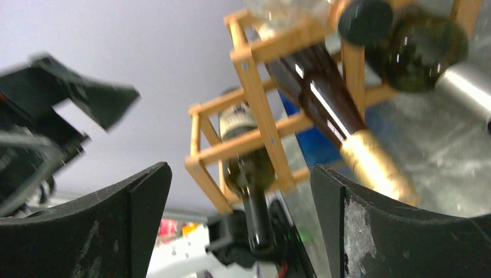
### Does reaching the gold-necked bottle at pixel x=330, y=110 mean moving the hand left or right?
right

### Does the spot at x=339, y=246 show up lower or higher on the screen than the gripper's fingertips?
lower

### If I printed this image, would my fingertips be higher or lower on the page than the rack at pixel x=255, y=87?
lower

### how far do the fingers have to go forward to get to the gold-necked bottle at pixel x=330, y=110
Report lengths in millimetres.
81

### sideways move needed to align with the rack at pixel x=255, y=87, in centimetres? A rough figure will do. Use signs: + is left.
-1

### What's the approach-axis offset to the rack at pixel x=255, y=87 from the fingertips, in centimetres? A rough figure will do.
12

